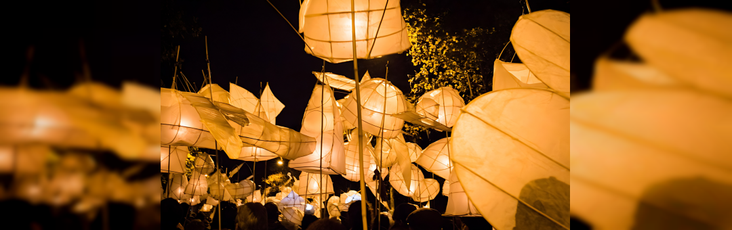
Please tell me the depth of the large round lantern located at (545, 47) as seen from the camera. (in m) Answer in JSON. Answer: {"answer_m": 2.653}
